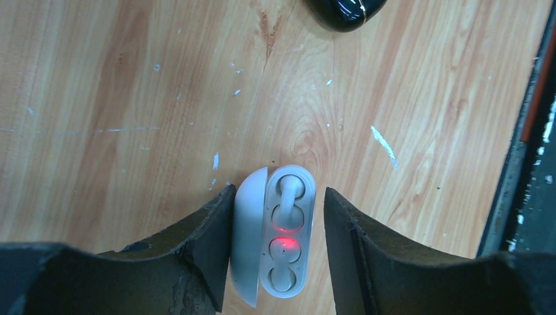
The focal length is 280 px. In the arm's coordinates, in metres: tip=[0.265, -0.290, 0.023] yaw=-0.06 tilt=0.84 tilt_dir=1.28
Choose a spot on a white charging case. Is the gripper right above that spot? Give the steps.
White charging case: pixel (275, 237)
Spot straight below the gripper: (280, 193)
Offset right in the image ≈ -0.005 m
Offset up in the image ≈ -0.019 m
Image right, in the arm's axes = (cos(yaw), sin(yaw)) = (cos(-0.06), sin(-0.06)) = (0.998, -0.060)
Image up, in the arm's axes = (-sin(yaw), cos(yaw)) = (0.060, 0.998)
Move = offset right × image right + offset up × image up = -0.005 × (0.998, -0.060) + (-0.019) × (0.060, 0.998) = (-0.006, -0.019) m
Goal = tip + move = (0.265, -0.290) + (-0.006, -0.019) = (0.259, -0.309) m
Distance to move = √((-0.006)² + (-0.019)²) = 0.01992 m
Lined up (within 0.02 m)? 0.01992 < 0.02, so yes
